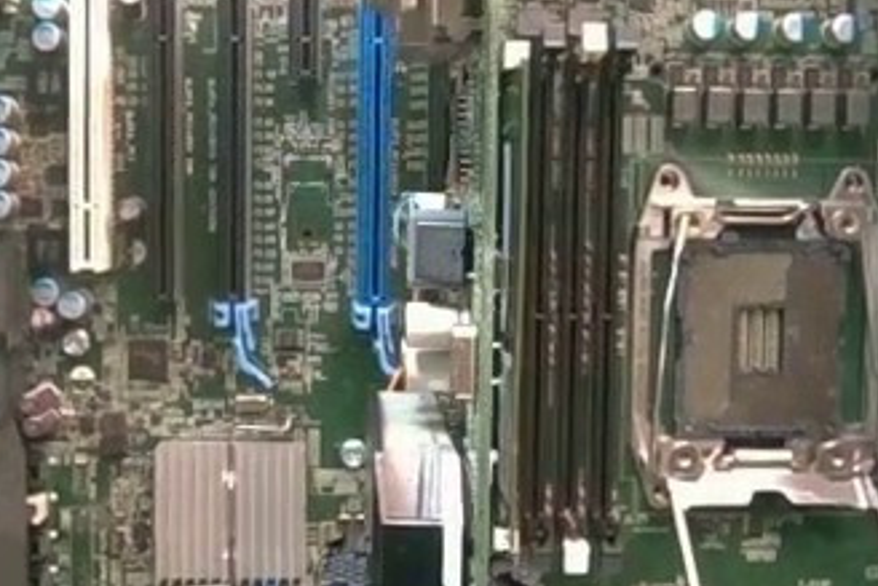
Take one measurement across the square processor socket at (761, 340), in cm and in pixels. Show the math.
Actual span ≈ 5.9 cm
Endpoints: (758, 441), (765, 243)
Apparent span = sqrt((765 - 758)^2 + (441 - 243)^2) = 198 px
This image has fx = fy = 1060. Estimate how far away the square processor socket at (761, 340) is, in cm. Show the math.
Depth = focal length * actual span / apparent span = 1060 * 5.9 / 198 = 31.6 cm
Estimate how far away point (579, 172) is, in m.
0.307
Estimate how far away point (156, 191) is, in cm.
30.2
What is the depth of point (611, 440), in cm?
31.3
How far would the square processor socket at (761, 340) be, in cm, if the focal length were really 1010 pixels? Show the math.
Depth = focal length * actual span / apparent span = 1010 * 5.9 / 198 = 30.1 cm
